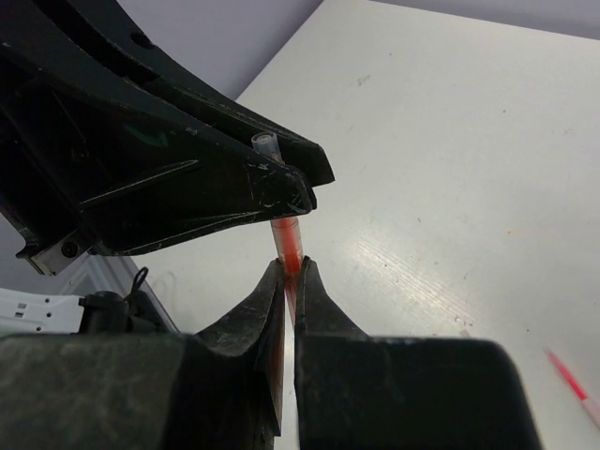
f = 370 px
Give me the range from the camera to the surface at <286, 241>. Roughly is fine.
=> approximately 13 centimeters
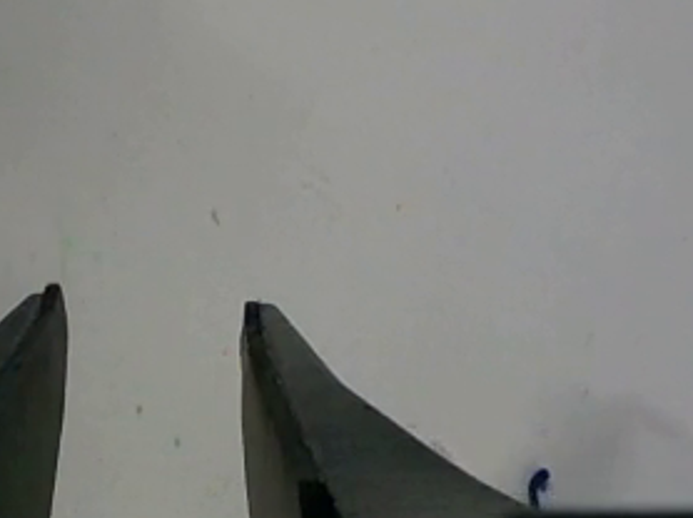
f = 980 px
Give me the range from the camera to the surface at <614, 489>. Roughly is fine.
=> approximately 68 centimeters
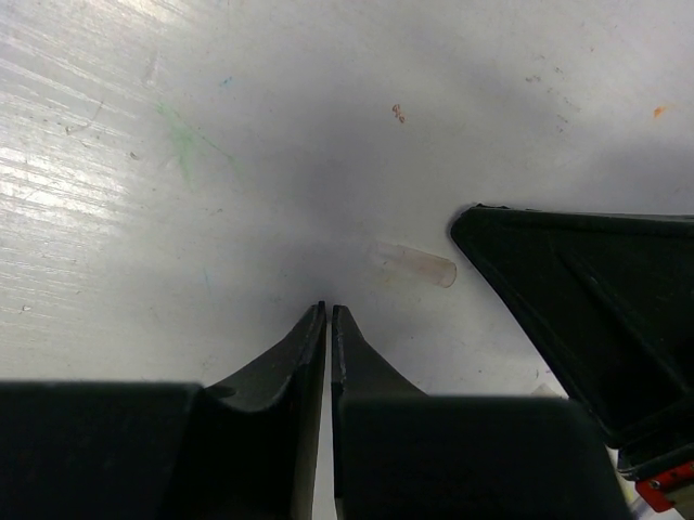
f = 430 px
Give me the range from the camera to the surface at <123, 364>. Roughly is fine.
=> approximately 14 centimeters
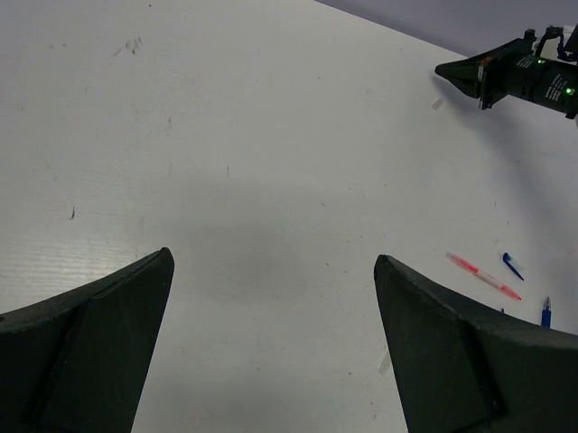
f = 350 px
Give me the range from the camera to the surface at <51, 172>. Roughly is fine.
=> approximately 35 centimeters
